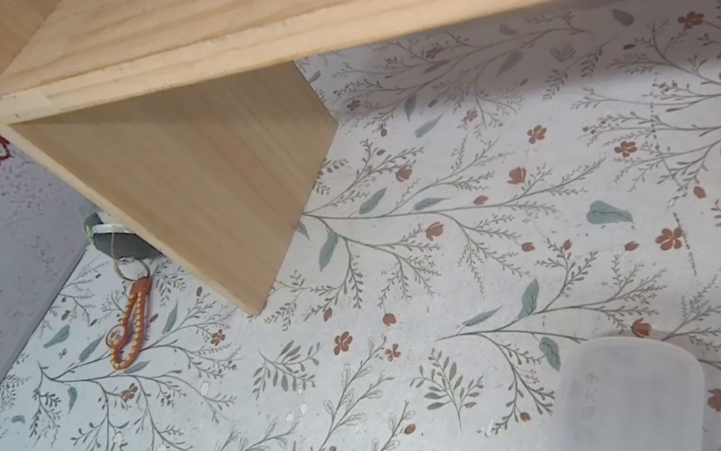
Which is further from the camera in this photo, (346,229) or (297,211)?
(297,211)

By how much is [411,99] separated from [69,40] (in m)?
0.29

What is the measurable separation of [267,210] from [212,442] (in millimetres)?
177

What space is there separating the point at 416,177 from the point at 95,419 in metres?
0.34

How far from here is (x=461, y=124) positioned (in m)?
0.47

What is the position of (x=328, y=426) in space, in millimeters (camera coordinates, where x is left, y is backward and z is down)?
(20, -358, 127)

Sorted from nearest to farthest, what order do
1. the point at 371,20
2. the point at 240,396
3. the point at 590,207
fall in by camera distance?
1. the point at 371,20
2. the point at 590,207
3. the point at 240,396

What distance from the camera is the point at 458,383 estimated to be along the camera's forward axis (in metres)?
0.32

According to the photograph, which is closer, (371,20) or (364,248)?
(371,20)

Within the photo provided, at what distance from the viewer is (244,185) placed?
1.505ft

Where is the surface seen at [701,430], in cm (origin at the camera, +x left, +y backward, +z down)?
(-16.7, -22.5, 9.3)

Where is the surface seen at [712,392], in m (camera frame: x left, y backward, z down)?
(-0.184, -0.241, 0.080)

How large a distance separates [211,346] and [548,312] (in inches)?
11.22

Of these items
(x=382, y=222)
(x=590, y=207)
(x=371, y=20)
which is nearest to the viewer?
(x=371, y=20)

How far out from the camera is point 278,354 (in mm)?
423

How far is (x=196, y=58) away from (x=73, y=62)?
0.285 feet

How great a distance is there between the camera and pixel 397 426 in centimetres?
33.0

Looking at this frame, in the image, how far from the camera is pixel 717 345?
9.93 inches

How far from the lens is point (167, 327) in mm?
514

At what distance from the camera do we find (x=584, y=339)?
11.64 inches

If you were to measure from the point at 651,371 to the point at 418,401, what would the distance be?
146 millimetres

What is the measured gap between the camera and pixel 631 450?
0.24m

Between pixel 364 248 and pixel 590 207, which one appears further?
pixel 364 248
